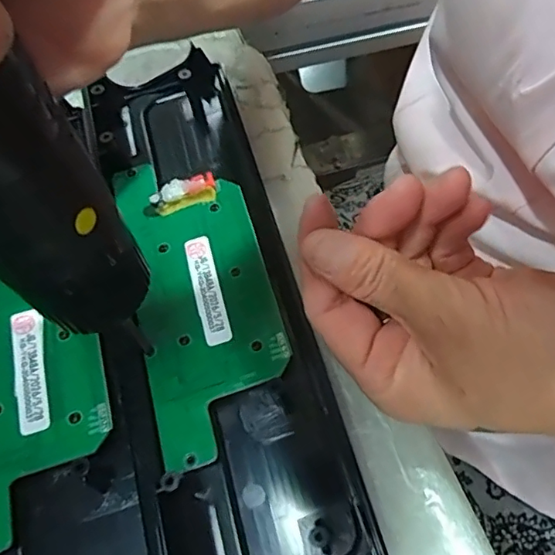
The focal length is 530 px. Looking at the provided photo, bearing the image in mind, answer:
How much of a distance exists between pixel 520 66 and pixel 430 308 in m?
0.076

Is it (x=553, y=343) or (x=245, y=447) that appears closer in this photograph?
(x=553, y=343)

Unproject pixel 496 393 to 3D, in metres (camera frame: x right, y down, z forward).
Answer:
(0.066, 0.035, 0.154)

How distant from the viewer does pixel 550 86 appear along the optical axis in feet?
0.476

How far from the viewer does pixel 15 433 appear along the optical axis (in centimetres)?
19.8

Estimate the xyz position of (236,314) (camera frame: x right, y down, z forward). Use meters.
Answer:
(-0.016, 0.015, 0.213)

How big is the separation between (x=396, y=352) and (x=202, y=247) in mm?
97

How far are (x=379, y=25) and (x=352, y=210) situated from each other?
14.5 centimetres

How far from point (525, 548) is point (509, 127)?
280 mm

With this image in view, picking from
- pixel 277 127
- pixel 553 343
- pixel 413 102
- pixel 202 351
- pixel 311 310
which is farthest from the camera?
pixel 413 102

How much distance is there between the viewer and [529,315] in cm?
15.1

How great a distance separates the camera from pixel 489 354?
0.498ft

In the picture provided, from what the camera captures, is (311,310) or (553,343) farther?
(311,310)

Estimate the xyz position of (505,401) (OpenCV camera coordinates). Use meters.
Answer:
(0.069, 0.038, 0.154)

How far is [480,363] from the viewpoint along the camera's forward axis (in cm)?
15.4

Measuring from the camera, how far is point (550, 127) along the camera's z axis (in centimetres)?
15.3

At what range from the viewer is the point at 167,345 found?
0.211 m

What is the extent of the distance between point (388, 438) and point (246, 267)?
88mm

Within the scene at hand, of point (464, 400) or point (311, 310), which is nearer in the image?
point (464, 400)

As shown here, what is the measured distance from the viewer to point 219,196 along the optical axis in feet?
0.785

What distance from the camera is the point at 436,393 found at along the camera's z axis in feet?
0.542

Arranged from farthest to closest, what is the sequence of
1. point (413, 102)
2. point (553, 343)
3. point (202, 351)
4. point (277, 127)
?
point (413, 102), point (277, 127), point (202, 351), point (553, 343)

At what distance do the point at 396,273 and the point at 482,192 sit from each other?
0.282ft
